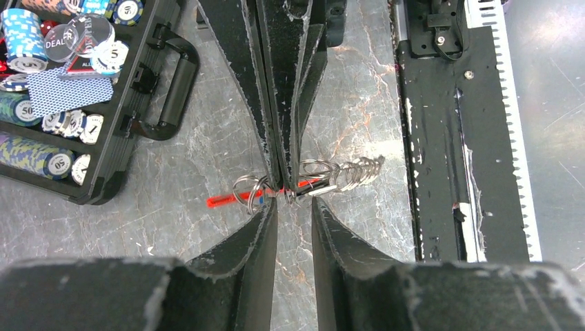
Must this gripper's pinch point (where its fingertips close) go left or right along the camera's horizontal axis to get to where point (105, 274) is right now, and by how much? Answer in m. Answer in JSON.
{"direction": "left", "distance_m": 0.019}

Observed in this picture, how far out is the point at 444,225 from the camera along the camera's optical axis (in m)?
0.346

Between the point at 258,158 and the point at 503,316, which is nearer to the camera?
the point at 503,316

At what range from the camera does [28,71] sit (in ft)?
1.233

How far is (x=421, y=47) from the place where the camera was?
371 millimetres

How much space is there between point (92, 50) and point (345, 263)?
423mm

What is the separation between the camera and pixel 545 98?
35.0 centimetres

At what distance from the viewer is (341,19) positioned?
0.149m

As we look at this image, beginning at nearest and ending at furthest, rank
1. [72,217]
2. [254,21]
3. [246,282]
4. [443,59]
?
[246,282] → [254,21] → [443,59] → [72,217]

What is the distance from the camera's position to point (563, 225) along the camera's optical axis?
12.94 inches

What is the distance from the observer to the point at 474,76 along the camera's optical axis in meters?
0.362

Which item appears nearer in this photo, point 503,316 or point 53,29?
point 503,316

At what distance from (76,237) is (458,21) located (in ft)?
1.868

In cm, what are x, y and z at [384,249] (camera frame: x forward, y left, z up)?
(35.1, -10.3, -9.8)

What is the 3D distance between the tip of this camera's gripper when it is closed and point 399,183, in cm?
24.4

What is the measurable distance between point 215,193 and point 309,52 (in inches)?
11.17

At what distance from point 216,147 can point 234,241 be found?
31.8cm

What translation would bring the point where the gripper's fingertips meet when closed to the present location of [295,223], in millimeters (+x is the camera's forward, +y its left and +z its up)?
(218, 0, -52)

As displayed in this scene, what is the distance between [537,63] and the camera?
0.357 meters

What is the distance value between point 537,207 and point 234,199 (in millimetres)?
355

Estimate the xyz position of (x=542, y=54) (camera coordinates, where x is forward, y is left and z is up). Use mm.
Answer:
(358, -297, 136)

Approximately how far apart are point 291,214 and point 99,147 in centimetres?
24.1

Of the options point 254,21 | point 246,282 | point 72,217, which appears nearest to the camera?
point 246,282

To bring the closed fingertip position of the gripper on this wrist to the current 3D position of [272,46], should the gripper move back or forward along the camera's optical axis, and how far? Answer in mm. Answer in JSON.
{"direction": "back", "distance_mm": 39}

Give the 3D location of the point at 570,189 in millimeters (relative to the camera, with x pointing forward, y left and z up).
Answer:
(333, -307, -26)

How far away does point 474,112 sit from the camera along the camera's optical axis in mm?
357

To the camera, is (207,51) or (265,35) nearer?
(265,35)
